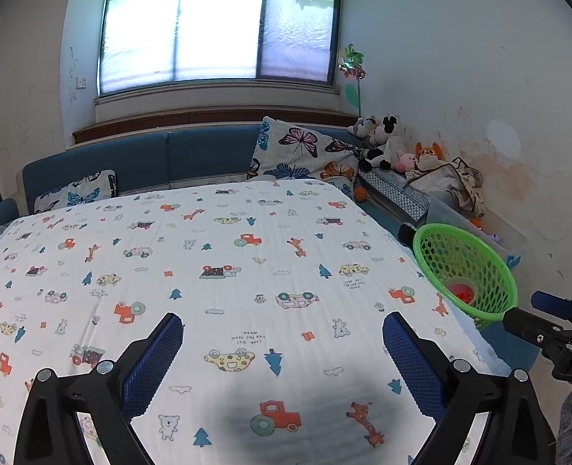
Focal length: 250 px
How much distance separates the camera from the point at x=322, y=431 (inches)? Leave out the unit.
6.5
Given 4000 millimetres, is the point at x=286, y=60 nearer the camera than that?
Yes
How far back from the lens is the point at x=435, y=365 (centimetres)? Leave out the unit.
6.5
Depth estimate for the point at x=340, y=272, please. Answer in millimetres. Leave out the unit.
358
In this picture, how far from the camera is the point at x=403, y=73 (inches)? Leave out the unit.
46.9
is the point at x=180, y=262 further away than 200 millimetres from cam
Yes
